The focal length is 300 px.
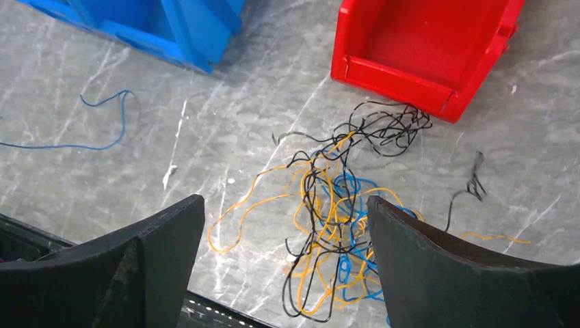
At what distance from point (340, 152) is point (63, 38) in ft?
1.432

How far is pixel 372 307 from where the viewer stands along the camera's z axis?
283 millimetres

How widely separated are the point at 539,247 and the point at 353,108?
8.01 inches

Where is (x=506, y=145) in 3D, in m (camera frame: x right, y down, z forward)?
(0.189, -0.015, 0.264)

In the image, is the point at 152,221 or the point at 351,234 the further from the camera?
the point at 351,234

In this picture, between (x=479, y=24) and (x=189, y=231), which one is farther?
(x=479, y=24)

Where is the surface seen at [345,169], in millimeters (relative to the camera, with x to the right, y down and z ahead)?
(51, 7, 300)

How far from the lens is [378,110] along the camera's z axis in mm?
297

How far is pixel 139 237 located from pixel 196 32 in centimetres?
25.6

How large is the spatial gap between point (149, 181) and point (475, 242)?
14.16 inches

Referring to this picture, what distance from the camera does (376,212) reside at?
0.420 ft

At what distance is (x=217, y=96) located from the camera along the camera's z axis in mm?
348

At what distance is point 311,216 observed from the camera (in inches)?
12.04

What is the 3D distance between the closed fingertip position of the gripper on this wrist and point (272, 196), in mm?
172

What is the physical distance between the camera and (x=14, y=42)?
45.3 centimetres

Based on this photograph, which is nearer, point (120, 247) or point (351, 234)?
point (120, 247)

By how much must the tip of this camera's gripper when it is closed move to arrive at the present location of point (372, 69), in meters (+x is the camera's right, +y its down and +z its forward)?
(0.073, -0.100, 0.109)

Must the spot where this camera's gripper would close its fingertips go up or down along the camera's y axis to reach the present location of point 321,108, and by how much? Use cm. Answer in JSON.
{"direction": "up", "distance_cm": 7.5}

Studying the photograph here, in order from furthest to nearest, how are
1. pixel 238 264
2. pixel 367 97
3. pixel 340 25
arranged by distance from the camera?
pixel 238 264 → pixel 367 97 → pixel 340 25

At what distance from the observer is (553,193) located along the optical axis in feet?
0.824

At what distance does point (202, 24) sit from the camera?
11.56 inches

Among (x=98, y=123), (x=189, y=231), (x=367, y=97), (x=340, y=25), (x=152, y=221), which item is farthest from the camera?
(x=98, y=123)

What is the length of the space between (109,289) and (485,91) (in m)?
0.314

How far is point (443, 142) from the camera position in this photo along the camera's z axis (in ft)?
0.912

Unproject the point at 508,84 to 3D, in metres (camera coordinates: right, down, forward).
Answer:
(0.194, -0.071, 0.267)

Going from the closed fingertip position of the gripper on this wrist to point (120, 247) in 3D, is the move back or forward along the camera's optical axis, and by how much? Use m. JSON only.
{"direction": "back", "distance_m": 0.068}

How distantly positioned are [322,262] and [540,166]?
0.214 meters
